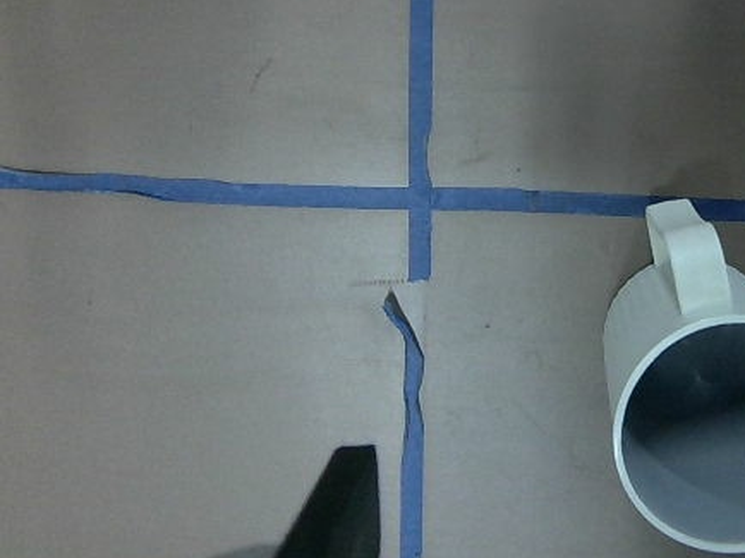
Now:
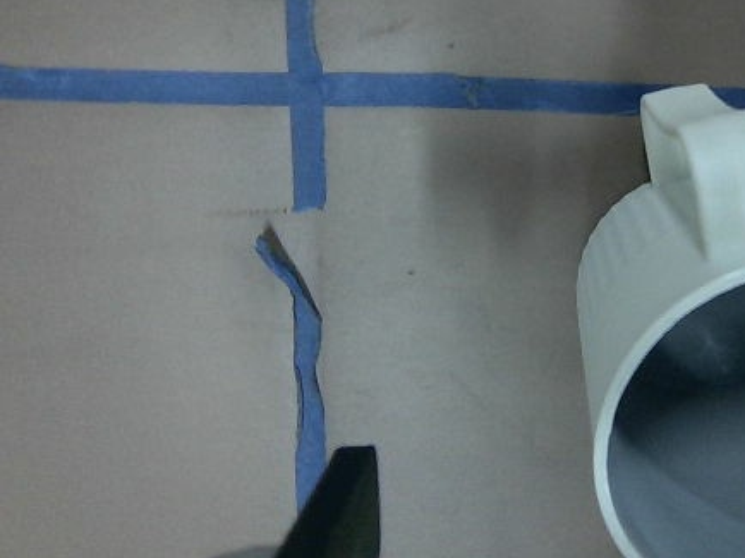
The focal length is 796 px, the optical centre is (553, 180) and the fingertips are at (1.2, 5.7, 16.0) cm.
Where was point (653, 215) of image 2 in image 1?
[651, 285]
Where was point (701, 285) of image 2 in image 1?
[676, 330]
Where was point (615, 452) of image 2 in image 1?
[628, 445]
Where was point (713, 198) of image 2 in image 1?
[684, 276]
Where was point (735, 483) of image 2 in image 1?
[711, 474]
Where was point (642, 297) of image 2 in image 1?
[641, 338]
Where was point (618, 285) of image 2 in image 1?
[627, 332]
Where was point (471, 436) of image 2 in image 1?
[527, 447]
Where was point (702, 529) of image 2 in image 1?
[687, 501]
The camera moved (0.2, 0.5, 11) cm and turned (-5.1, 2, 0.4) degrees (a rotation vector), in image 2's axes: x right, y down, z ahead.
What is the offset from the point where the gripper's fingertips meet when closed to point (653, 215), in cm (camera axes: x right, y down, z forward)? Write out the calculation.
In image 1: (651, 285)
Lens distortion: small, but the parallax is too slight for a reliable depth
Depth by eye ≈ 20.4 cm
Right of the camera = (x - centre x) × depth / focal length = (653 - 553) × 20.4 / 796 = 2.6 cm
Down from the camera = (y - centre y) × depth / focal length = (215 - 180) × 20.4 / 796 = 0.9 cm
From the fingertips = (right, down, depth) - fingertips = (2.6, 0.9, 20.4) - (1.2, 5.7, 16.0) = (1.4, -4.8, 4.4) cm
Between the fingers? no
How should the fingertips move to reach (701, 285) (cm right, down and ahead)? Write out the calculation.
In image 1: (676, 330)
Lens distortion: small
Corrected for the turn = (676, 330) rotated by (5.1, -2, -0.4) degrees = (647, 256)
Disparity in x = 647 - 701 = -54 px
Pixels from centre = 647 - 553 = 94 px
Depth = (focal length × move right - pixels from centre × move ahead) / disparity = (796 × 0.2 - 94 × 11) / (-54) = (159.2 - 1034) / (-54) = -874.8 / (-54) = 16.2 cm
Right of the camera = (x - centre x) × depth / focal length = (701 - 553) × 16.2 / 796 = 3.0 cm
Down from the camera = (y - centre y) × depth / focal length = (285 - 180) × 16.2 / 796 = 2.1 cm
From the fingertips = (right, down, depth) - fingertips = (3.0, 2.1, 16.2) - (1.2, 5.7, 16.0) = (1.8, -3.6, 0.2) cm
Between the fingers? no
